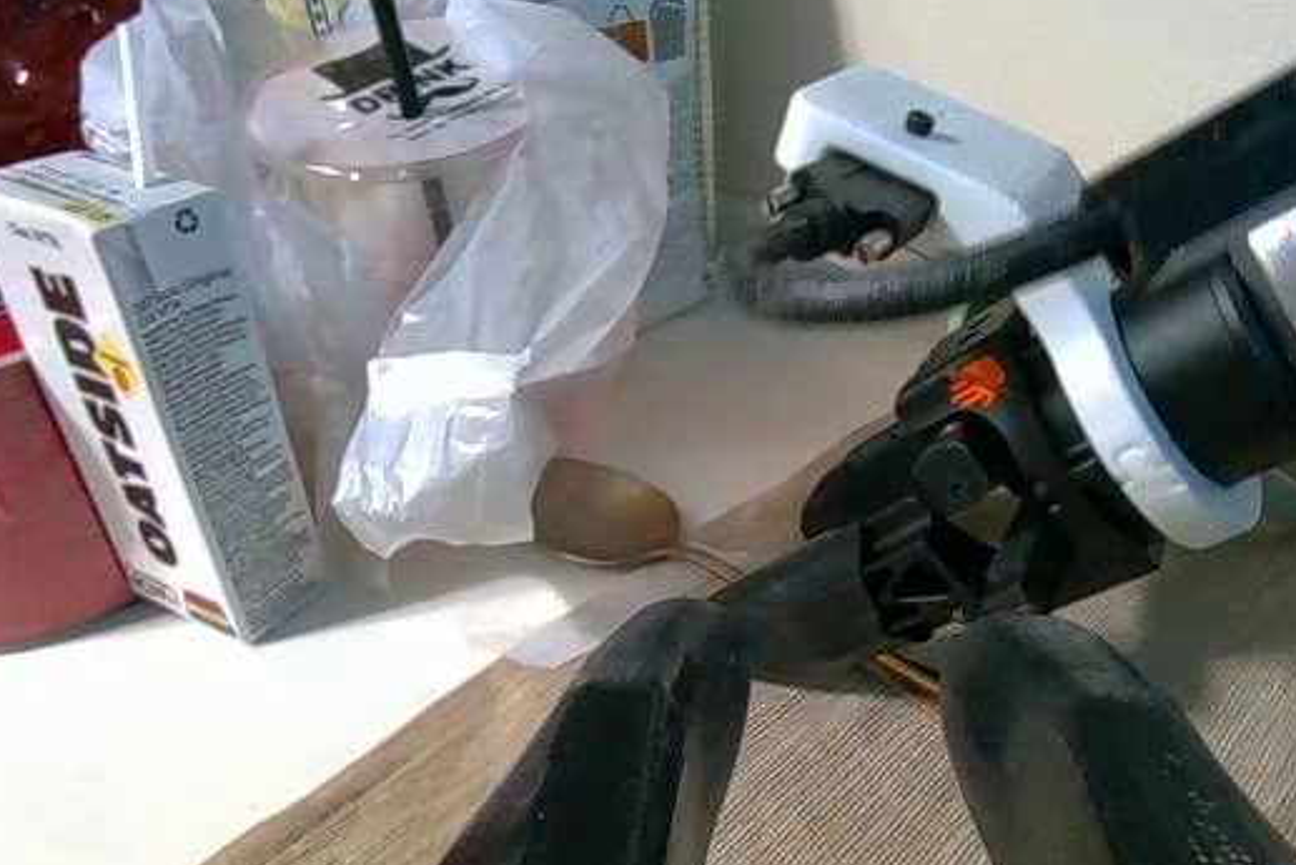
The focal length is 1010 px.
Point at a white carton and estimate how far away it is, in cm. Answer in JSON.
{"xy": [114, 274], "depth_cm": 21.0}
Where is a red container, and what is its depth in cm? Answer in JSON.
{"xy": [31, 567], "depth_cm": 27.1}
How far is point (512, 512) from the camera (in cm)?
21.5
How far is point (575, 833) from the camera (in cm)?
6.4
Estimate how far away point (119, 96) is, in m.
0.24
